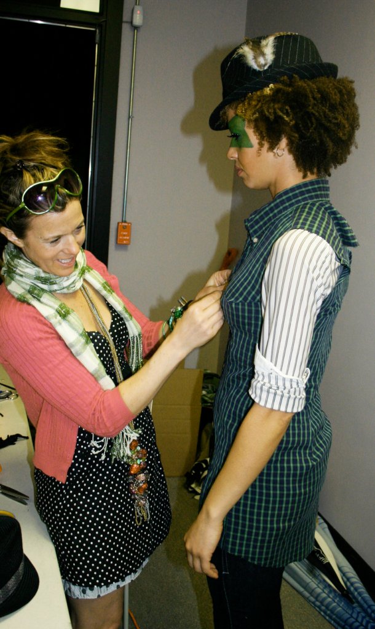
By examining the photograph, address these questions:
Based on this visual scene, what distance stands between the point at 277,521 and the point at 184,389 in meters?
1.73

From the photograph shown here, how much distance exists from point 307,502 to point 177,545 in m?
1.42

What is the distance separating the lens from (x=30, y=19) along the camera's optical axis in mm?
2971

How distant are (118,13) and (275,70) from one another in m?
2.45

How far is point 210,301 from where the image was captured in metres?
1.07

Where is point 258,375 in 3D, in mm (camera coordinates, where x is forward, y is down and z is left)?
(880, 108, -126)

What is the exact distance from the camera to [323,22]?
2244 mm

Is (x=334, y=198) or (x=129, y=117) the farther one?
(x=129, y=117)

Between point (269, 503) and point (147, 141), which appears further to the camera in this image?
point (147, 141)

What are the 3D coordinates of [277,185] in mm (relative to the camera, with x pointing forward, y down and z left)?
(1012, -263, -183)

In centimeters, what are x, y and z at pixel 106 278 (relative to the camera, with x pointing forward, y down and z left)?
(149, -11, 24)

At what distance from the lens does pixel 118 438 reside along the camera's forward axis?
1251 mm

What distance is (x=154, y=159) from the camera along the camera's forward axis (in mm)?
3188

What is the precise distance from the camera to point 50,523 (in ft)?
3.88

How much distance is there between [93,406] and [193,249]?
235 cm

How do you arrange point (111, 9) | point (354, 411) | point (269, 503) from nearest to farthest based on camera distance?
point (269, 503) < point (354, 411) < point (111, 9)

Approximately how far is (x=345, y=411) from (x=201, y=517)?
130cm

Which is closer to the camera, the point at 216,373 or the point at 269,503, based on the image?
the point at 269,503

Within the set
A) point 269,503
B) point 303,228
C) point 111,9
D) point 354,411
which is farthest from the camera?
point 111,9

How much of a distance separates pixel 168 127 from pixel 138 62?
414 millimetres

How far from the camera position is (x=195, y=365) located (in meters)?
3.56

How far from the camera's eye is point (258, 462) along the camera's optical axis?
2.98 ft

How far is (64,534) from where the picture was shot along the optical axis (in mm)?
1170
